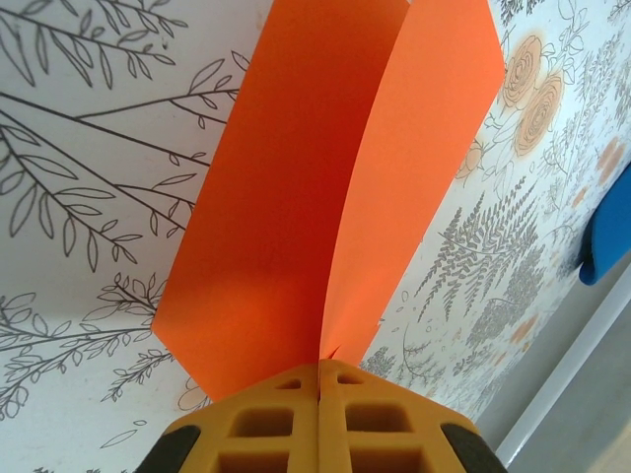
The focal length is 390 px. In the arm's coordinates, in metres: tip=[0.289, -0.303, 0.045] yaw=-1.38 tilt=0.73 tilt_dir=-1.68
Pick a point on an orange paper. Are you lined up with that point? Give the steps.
Orange paper: pixel (362, 103)
Spot straight below the gripper: (269, 330)
Gap right in the picture ≈ 0.035 m
Gap up in the picture ≈ 0.053 m
Picture right, in the arm's axes = (cos(yaw), sin(yaw)) = (cos(-1.38), sin(-1.38)) = (0.190, -0.982)
Picture up, in the arm's axes = (-sin(yaw), cos(yaw)) = (0.982, 0.190)
Move = gap right × picture right + gap up × picture up = 0.035 × (0.190, -0.982) + 0.053 × (0.982, 0.190) = (0.059, -0.024) m
Target = tip + move = (0.289, -0.303) + (0.059, -0.024) = (0.348, -0.327) m
Distance to move = √(0.059² + (-0.024)²) = 0.064 m
Lined up (within 0.02 m)? 0.064 ≥ 0.02, so no
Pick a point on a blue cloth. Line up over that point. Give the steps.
Blue cloth: pixel (607, 234)
Spot straight below the gripper: (269, 330)
Gap right in the picture ≈ 0.396 m
Gap up in the picture ≈ -0.158 m, after correcting for the viewing angle (in raw pixels, the point is above the landing spot)
Picture right, in the arm's axes = (cos(yaw), sin(yaw)) = (cos(-1.38), sin(-1.38)) = (0.190, -0.982)
Picture up, in the arm's axes = (-sin(yaw), cos(yaw)) = (0.982, 0.190)
Move = gap right × picture right + gap up × picture up = 0.396 × (0.190, -0.982) + (-0.158) × (0.982, 0.190) = (-0.080, -0.419) m
Target = tip + move = (0.289, -0.303) + (-0.080, -0.419) = (0.209, -0.722) m
Distance to move = √((-0.080)² + (-0.419)²) = 0.427 m
Lined up already (within 0.02 m)? 0.427 ≥ 0.02, so no
